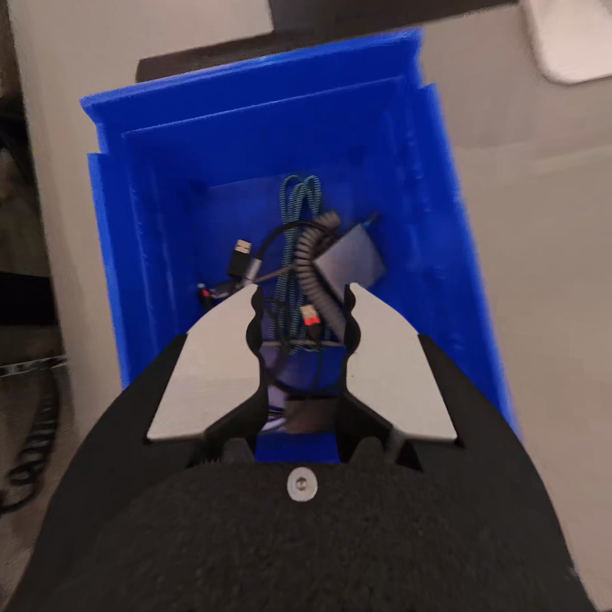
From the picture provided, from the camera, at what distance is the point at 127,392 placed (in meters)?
0.071

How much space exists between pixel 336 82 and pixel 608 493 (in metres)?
0.415

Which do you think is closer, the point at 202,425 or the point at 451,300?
the point at 202,425

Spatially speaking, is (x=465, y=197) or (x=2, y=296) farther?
(x=2, y=296)

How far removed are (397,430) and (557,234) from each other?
0.301m

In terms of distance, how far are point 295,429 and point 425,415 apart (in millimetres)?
193

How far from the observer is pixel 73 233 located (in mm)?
261

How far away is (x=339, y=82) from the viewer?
17.4cm

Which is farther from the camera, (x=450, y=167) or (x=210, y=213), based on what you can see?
(x=210, y=213)

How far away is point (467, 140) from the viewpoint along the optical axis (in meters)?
0.252

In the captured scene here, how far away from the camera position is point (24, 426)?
990mm

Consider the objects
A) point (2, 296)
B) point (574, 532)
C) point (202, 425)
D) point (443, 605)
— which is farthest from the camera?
point (2, 296)

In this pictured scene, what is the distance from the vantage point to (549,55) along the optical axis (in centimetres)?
24.9

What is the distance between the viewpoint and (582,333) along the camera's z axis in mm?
240

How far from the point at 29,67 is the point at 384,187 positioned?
38.8cm

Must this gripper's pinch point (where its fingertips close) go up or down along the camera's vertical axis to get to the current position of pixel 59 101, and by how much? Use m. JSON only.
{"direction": "up", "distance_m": 0.202}

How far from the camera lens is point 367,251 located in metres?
0.224

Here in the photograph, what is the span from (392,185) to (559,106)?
0.203 meters

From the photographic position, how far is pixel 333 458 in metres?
0.214

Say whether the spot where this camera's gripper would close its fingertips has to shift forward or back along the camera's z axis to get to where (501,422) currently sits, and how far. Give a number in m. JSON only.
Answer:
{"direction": "back", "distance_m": 0.079}

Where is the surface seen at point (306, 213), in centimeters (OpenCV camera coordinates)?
(0.1, -9.0, 25.0)

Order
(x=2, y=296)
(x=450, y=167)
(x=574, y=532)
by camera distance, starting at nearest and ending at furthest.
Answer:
(x=450, y=167), (x=574, y=532), (x=2, y=296)

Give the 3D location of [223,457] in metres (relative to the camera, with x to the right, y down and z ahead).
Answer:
(-0.018, 0.034, 0.057)

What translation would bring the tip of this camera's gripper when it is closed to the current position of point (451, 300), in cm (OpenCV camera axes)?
(9.7, 0.6, 2.5)

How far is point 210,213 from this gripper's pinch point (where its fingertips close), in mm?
166

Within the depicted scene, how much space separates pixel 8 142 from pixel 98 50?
0.968 metres

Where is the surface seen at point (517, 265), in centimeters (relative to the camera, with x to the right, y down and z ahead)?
(20.2, -3.9, 24.5)
